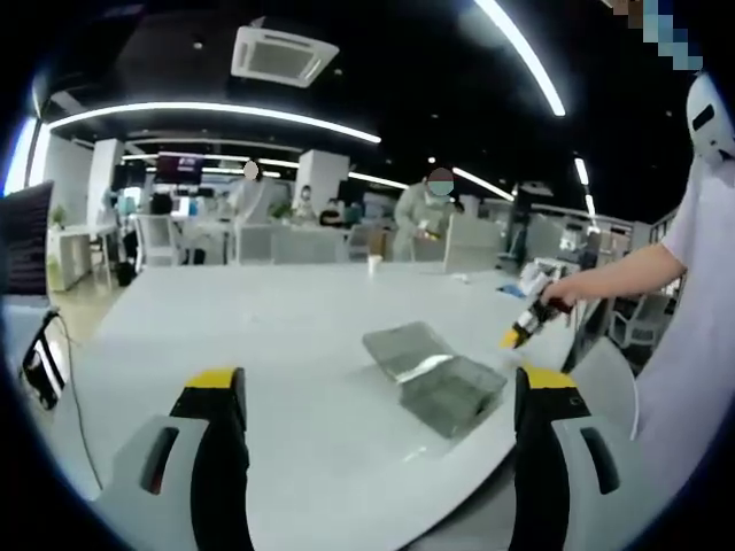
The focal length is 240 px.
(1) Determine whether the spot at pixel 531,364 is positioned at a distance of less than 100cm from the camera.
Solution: Yes.
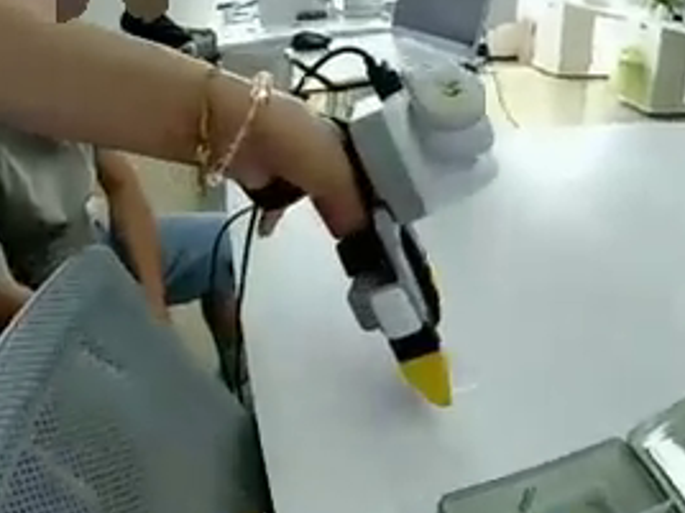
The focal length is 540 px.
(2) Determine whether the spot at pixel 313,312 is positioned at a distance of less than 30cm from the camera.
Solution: No.
